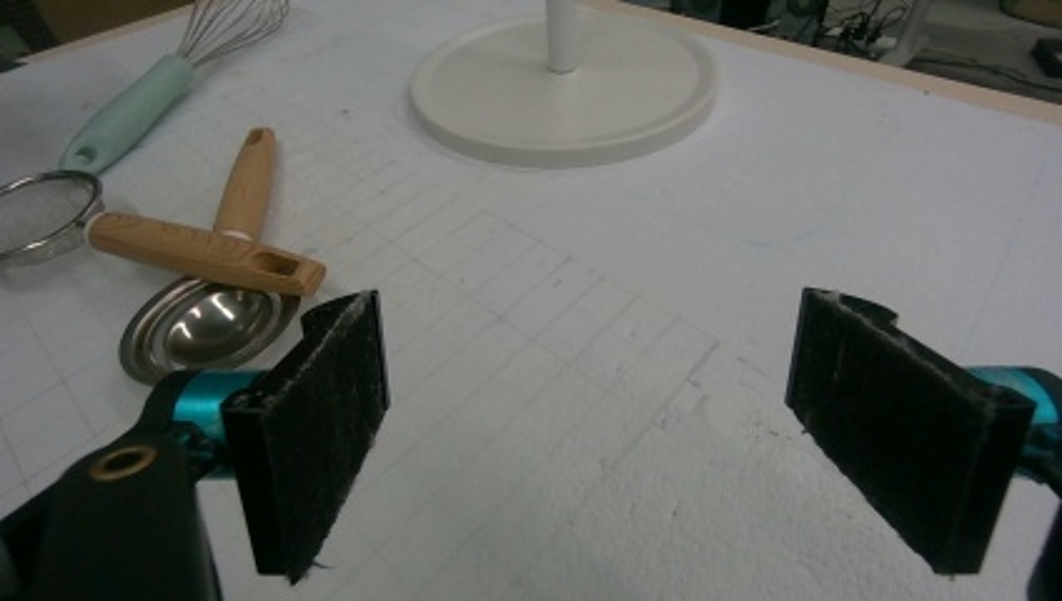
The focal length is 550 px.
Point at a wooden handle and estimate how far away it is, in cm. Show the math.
Position in the image: (224, 259)
Endpoints: (199, 276), (210, 232)
Apparent span = √((210 - 199)² + (276 - 232)²) = 45 px
Real span ≈ 2.0 cm
Distance = focal length × real span / apparent span = 550 × 2.0 / 45 = 24.4 cm
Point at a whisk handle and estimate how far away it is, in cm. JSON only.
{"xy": [118, 123], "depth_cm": 34.5}
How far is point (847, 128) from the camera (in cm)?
31.9
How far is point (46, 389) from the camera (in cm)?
22.4
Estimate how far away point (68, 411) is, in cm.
21.5
